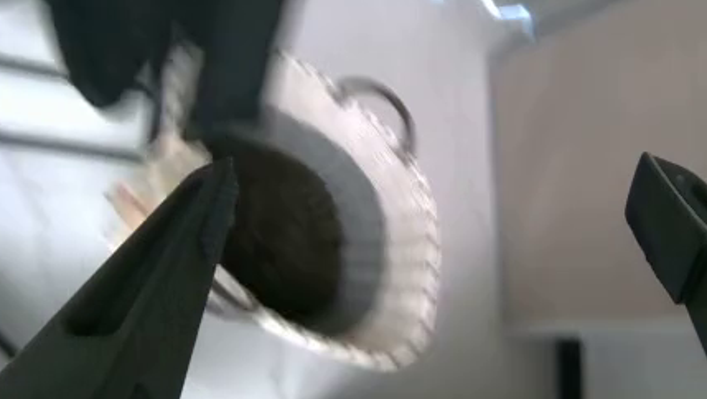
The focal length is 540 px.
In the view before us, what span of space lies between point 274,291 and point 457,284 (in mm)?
510

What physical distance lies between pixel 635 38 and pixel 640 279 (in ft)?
1.892

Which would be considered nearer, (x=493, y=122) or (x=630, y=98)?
(x=630, y=98)

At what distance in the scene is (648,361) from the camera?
1236mm

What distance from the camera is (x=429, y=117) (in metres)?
1.454

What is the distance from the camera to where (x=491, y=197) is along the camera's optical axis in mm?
1503

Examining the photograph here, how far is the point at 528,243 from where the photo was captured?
1399 millimetres

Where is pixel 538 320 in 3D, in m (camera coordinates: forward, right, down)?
(1.333, 0.470, 0.308)

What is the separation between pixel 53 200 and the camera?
1014 mm

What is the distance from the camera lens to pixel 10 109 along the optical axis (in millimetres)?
1005

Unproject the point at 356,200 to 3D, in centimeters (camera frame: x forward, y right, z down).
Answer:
(99.0, 0.6, 0.0)

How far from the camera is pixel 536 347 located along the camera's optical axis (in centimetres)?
147.3

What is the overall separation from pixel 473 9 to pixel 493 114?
315 mm

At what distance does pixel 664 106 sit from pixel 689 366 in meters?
0.591

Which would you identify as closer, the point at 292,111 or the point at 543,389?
the point at 292,111

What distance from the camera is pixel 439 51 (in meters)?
1.505

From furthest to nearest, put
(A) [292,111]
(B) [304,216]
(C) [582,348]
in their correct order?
(C) [582,348] → (B) [304,216] → (A) [292,111]

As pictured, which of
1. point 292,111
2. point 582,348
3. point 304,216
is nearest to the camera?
point 292,111

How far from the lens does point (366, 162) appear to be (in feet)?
2.944

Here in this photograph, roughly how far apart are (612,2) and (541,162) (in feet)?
1.473

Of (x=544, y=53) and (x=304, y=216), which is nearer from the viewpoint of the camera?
(x=304, y=216)

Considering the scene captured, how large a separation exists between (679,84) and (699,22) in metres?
0.142

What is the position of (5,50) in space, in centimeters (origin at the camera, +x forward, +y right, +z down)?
(101.6, -64.5, -27.8)
